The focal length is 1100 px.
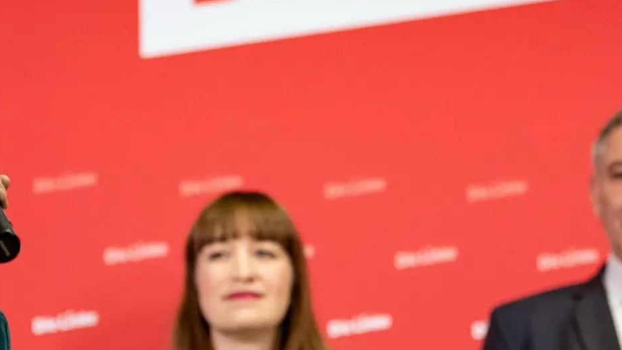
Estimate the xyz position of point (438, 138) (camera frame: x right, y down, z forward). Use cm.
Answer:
(38, -11, 323)

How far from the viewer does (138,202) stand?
334 cm

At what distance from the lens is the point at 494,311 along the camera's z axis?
281cm

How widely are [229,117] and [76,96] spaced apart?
501 mm

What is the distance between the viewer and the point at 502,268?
10.2 ft

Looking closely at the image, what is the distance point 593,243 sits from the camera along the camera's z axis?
10.1 ft

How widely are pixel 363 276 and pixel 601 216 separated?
69 centimetres

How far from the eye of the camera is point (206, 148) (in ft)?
11.0

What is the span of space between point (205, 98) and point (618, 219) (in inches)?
50.9

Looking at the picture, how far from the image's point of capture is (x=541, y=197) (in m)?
3.13

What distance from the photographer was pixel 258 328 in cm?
298

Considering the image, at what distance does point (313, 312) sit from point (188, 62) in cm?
91

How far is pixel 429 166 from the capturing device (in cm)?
321

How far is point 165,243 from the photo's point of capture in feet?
10.8

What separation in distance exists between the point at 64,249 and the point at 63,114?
434 mm

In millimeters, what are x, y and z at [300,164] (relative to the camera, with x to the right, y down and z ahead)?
(-32, -32, 3302)

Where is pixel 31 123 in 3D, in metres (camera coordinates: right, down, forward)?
(-0.88, -0.16, 3.47)

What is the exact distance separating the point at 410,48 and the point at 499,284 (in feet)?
2.51
